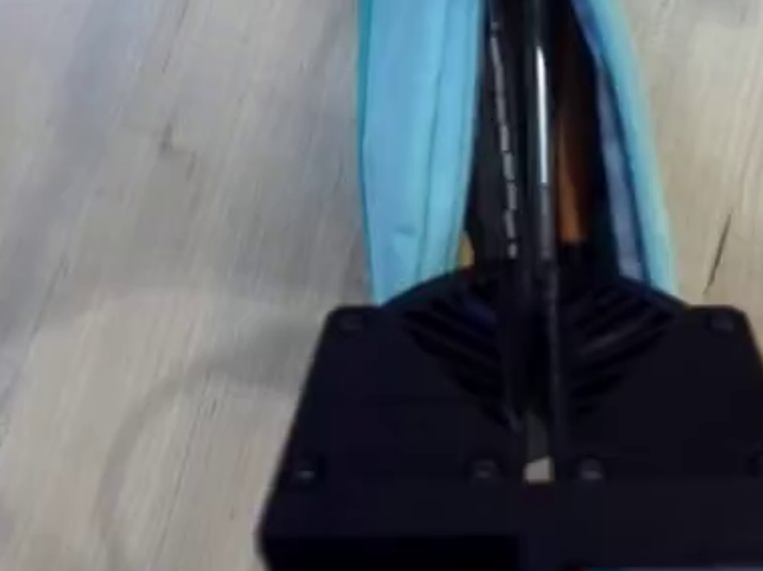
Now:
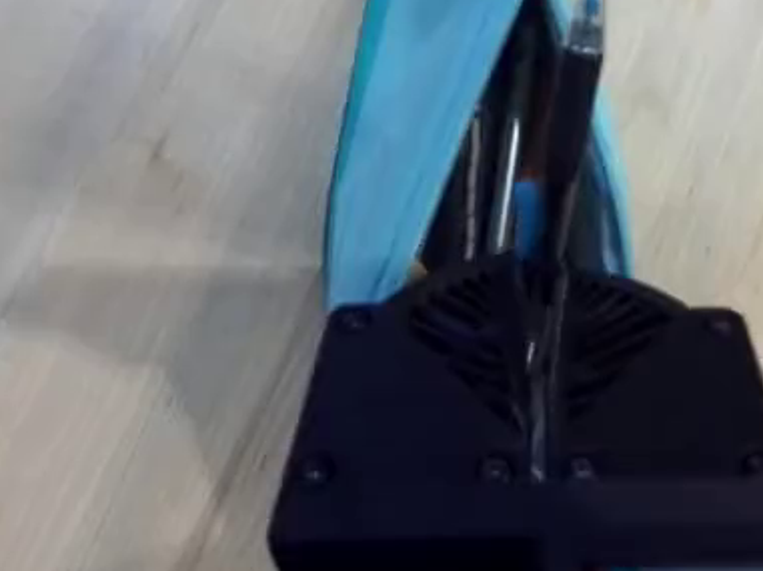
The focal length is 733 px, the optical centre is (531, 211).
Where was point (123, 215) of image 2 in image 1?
[139, 210]
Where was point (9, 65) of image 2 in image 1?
[10, 71]
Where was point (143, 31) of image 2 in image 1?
[134, 14]
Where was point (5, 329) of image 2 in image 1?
[39, 343]
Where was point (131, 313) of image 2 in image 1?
[161, 313]
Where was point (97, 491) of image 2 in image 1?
[151, 508]
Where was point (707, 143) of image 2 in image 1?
out of view
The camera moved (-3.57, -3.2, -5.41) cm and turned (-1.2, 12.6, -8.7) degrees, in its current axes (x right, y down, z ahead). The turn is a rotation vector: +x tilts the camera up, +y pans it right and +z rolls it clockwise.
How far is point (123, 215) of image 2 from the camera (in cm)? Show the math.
Match in image 1: (139, 210)
Lens distortion: small
Without the rotation = (139, 210) rotated by (1.2, -12.6, 8.7) degrees = (-93, 111)
Parallax in x = -93 - 123 = -216 px
Pixels from centre = -93 - 531 = -624 px
Depth = (focal length * move right - pixels from centre * move ahead) / parallax = (733 * (-3.57) - (-624) * (-5.41)) / (-216) = (-2616.81 - 3375.84) / (-216) = -5992.65 / (-216) = 27.7 cm
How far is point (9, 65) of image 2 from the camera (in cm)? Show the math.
Match in image 1: (10, 71)
Lens distortion: small
Without the rotation = (10, 71) rotated by (1.2, -12.6, 8.7) degrees = (-249, -85)
Parallax in x = -249 - 9 = -258 px
Pixels from centre = -249 - 531 = -780 px
Depth = (focal length * move right - pixels from centre * move ahead) / parallax = (733 * (-3.57) - (-780) * (-5.41)) / (-258) = (-2616.81 - 4219.8) / (-258) = -6836.61 / (-258) = 26.5 cm
